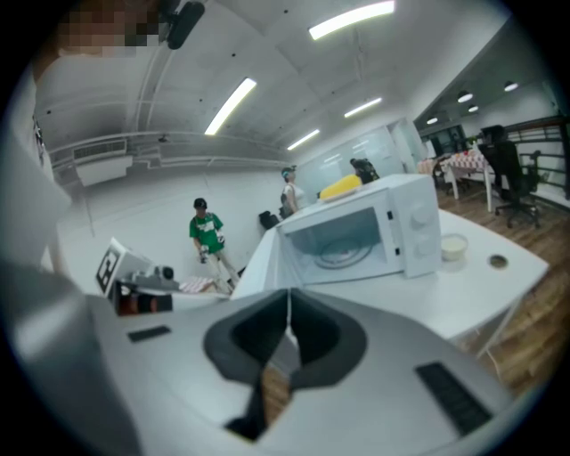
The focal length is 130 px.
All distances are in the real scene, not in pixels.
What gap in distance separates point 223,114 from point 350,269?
2547 mm

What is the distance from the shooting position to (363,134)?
13.111ft

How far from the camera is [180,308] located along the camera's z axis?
88mm

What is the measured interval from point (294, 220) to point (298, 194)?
170.2cm

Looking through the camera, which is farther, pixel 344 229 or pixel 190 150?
pixel 190 150

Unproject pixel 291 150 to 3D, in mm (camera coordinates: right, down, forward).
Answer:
(131, -3255, 5560)

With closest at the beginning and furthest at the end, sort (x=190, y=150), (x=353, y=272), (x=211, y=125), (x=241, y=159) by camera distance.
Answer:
(x=353, y=272) < (x=211, y=125) < (x=190, y=150) < (x=241, y=159)

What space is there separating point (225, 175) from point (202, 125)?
146.2 centimetres

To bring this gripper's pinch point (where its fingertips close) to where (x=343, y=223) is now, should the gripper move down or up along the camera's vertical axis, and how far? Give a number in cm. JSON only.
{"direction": "up", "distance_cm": 5.6}

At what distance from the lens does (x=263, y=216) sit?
143.52 inches

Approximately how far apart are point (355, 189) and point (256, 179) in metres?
4.46

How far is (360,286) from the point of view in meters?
0.35

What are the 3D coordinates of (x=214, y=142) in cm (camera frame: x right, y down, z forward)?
(-209.8, -229.9, 314.4)

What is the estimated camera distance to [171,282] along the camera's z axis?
14.7cm

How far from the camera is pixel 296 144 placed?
4281 mm

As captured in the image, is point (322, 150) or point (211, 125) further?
point (322, 150)

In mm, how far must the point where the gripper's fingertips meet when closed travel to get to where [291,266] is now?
356

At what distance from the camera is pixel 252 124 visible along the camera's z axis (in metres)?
3.45

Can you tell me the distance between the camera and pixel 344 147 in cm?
451.1

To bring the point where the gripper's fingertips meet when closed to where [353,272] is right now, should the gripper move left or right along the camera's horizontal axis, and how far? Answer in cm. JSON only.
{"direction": "right", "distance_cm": 20.9}

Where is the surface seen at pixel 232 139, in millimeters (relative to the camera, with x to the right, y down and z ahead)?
(-1749, -2642, 3615)

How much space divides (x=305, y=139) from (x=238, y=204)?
3058 mm

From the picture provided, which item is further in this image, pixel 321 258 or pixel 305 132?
pixel 305 132

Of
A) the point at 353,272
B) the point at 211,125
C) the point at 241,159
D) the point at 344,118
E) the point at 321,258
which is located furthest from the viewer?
the point at 344,118

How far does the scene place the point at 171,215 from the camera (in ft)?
7.22

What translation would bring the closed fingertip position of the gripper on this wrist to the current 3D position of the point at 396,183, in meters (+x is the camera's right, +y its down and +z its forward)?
(0.264, -0.150, 0.155)

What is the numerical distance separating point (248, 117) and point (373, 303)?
439.5cm
